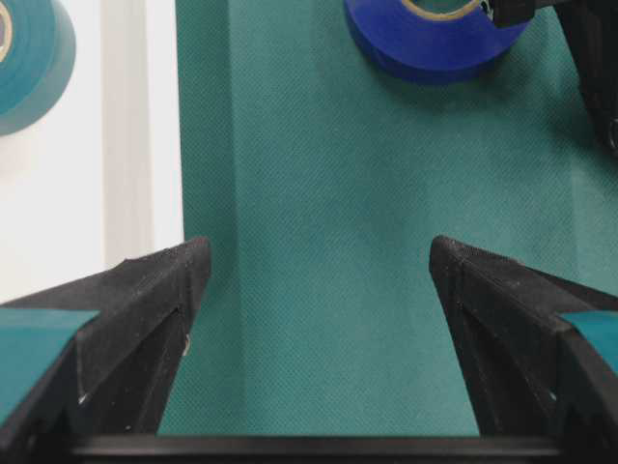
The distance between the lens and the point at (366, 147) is 24.2 centimetres.
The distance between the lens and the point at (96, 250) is 24.0 centimetres.
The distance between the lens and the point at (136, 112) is 24.4 centimetres.
